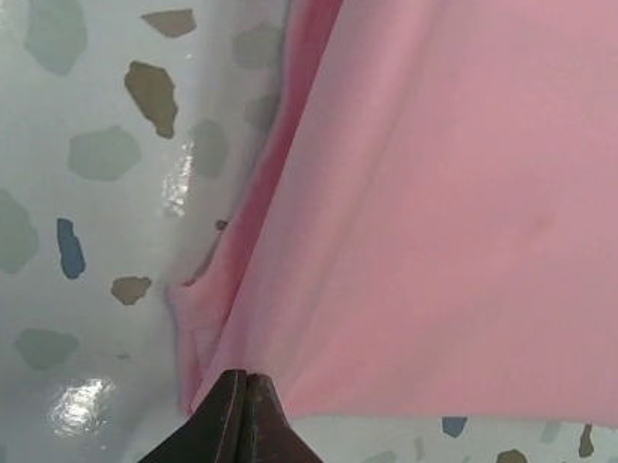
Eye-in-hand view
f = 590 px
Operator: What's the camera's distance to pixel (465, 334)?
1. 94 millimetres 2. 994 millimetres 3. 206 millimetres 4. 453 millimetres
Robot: 3. 206 millimetres
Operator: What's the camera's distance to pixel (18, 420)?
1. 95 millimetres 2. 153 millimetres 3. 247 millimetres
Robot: 2. 153 millimetres
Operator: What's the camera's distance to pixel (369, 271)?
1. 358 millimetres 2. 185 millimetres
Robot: 2. 185 millimetres
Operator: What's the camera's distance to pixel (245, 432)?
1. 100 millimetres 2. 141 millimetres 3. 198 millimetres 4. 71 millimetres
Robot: 1. 100 millimetres
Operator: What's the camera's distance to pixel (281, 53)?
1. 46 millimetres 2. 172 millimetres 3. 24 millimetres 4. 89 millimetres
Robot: 2. 172 millimetres
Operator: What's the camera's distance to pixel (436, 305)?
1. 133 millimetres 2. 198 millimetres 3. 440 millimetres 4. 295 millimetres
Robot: 2. 198 millimetres
